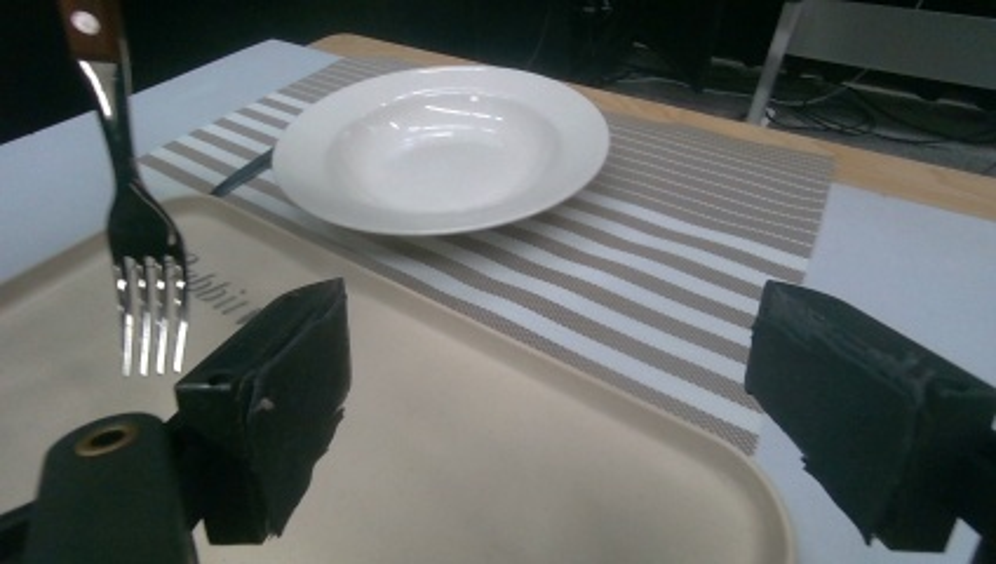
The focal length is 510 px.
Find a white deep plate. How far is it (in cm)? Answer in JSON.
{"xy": [440, 149], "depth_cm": 37.1}
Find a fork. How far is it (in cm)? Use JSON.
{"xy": [144, 233], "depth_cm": 17.7}
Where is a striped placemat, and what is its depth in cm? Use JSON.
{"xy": [616, 280], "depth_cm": 27.7}
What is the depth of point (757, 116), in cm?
156.7
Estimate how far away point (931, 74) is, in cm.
129.6
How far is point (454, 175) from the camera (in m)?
0.345
